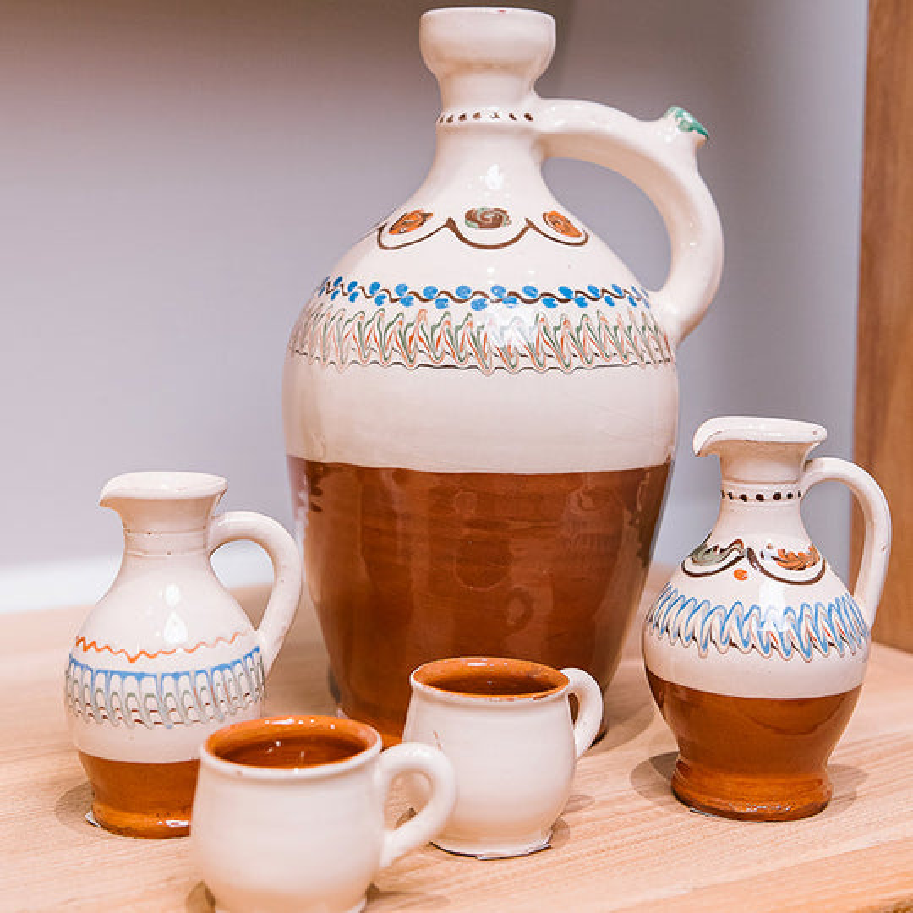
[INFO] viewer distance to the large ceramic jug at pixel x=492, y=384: 905 mm
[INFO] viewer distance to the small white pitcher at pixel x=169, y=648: 838 mm
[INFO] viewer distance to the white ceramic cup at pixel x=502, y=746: 817 mm
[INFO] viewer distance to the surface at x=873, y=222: 1182 mm
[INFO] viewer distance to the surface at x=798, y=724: 858 mm
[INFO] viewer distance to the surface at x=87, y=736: 845 mm
